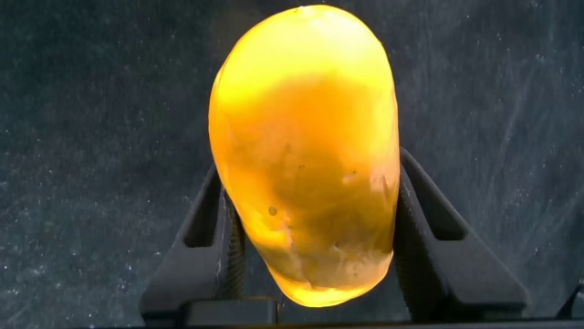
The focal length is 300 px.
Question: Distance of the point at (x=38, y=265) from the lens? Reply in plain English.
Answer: The estimated depth of the point at (x=38, y=265) from the camera is 11.1 centimetres.

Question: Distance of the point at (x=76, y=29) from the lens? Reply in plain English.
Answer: The estimated depth of the point at (x=76, y=29) from the camera is 10.8 centimetres.

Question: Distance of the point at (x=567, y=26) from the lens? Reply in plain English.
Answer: The estimated depth of the point at (x=567, y=26) from the camera is 26.7 centimetres.

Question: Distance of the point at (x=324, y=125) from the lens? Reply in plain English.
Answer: The estimated depth of the point at (x=324, y=125) from the camera is 6.6 centimetres.

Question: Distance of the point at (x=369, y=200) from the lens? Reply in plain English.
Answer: The estimated depth of the point at (x=369, y=200) from the camera is 7.6 centimetres.

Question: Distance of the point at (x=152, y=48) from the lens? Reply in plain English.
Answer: The estimated depth of the point at (x=152, y=48) from the camera is 12.0 centimetres.

